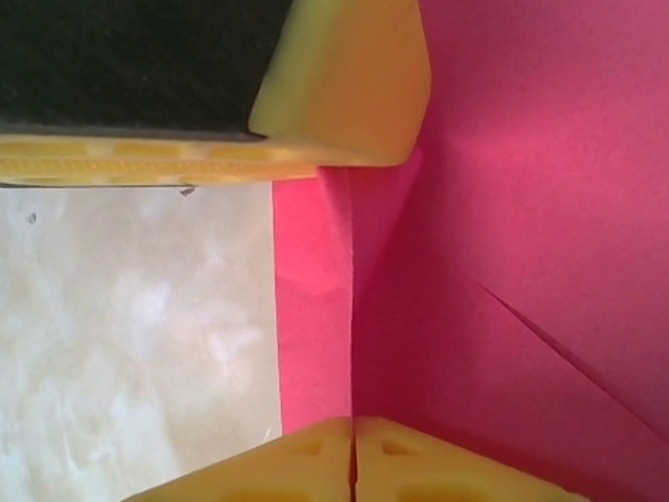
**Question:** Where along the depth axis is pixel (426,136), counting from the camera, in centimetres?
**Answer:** Maybe 10.1 centimetres.

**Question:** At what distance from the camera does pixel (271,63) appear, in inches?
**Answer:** Estimated at 1.7 inches.

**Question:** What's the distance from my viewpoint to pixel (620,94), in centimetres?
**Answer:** About 8.2 centimetres.

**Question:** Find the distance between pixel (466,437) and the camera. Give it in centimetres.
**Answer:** Roughly 9.0 centimetres.

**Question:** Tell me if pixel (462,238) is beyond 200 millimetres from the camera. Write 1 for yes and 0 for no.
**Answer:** 0

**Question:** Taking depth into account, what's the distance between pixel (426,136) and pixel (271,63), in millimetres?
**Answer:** I'd say 62 millimetres.

